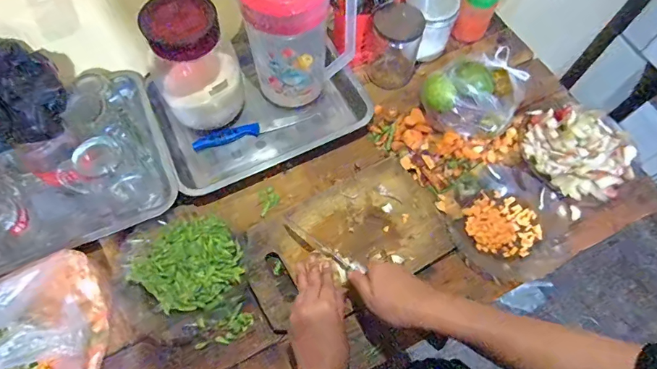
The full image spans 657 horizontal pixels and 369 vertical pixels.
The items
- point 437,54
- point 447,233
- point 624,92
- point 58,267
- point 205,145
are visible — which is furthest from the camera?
point 624,92

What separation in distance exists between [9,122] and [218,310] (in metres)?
0.358

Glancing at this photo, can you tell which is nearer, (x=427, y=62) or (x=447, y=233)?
(x=447, y=233)

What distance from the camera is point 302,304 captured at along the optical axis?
489 mm

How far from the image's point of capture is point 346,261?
566 millimetres

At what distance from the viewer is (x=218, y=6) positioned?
666 millimetres

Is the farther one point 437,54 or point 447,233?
point 437,54

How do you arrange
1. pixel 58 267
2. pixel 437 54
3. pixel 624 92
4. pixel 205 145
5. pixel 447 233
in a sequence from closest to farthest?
pixel 58 267
pixel 447 233
pixel 205 145
pixel 437 54
pixel 624 92

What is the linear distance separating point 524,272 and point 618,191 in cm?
20.9

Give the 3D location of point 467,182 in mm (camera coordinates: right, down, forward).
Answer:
(226, -3, 663)

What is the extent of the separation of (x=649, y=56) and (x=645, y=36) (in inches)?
2.45

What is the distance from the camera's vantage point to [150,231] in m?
0.599

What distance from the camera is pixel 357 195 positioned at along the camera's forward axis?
637 mm

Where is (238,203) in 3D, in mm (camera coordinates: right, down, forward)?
(-140, 30, 632)

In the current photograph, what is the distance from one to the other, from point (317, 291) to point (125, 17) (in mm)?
500

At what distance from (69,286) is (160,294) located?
111mm

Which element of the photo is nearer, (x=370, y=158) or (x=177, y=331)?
(x=177, y=331)

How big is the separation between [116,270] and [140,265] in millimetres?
33

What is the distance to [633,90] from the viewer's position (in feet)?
4.468

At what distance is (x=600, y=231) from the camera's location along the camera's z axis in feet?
2.063

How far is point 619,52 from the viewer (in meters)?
1.362

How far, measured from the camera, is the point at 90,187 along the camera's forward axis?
613 millimetres

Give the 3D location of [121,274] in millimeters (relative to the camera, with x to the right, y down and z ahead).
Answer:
(-294, 128, 575)
